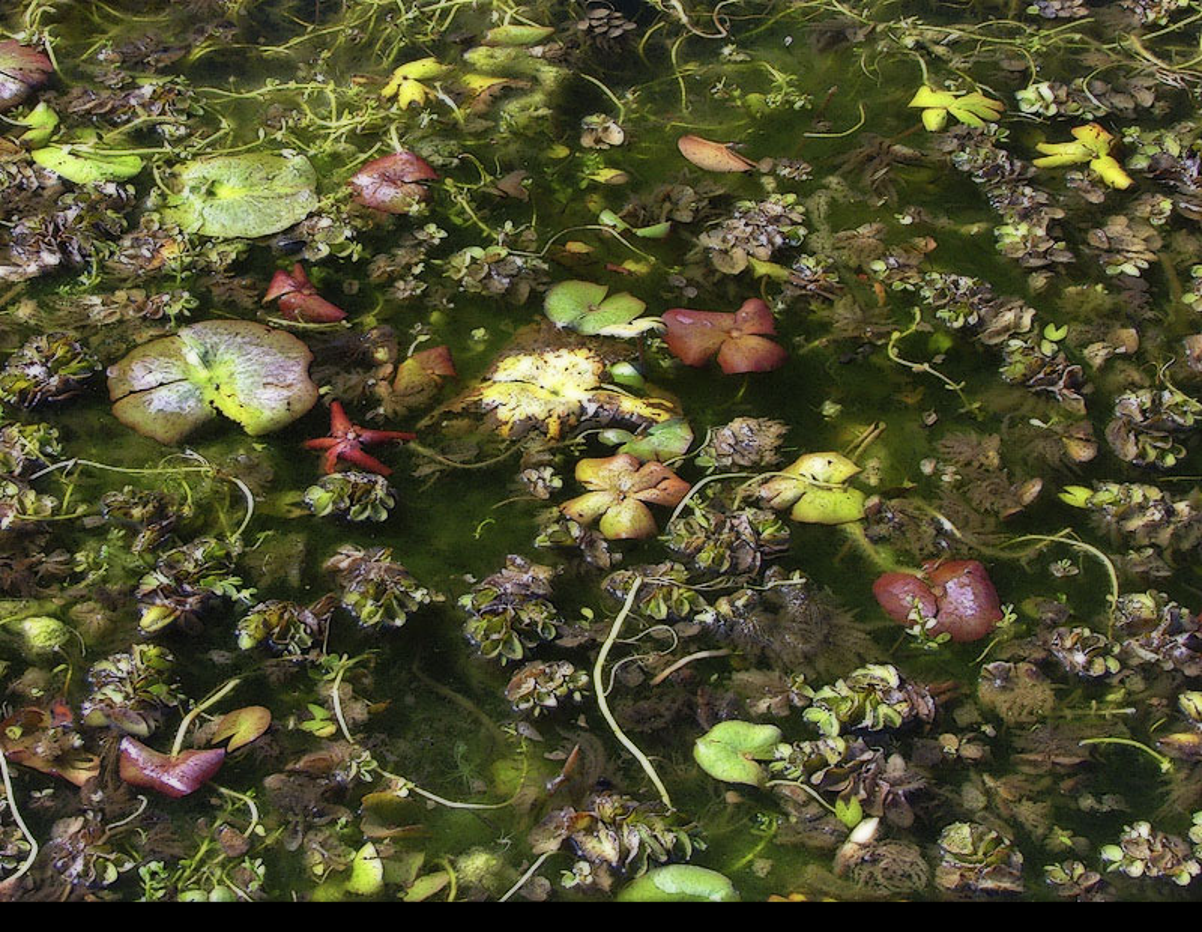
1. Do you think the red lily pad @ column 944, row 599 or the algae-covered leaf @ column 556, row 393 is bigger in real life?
The algae-covered leaf is larger.
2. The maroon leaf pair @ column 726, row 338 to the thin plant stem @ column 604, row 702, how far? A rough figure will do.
approx 1 ft
